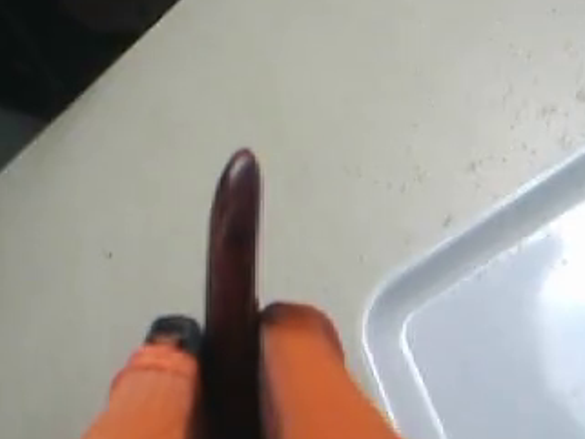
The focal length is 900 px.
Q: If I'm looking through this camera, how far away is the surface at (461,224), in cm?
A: 42.0 centimeters
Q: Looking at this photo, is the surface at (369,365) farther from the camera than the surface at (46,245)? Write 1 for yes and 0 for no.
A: 0
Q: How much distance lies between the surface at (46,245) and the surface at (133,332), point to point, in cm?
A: 15.0 centimeters
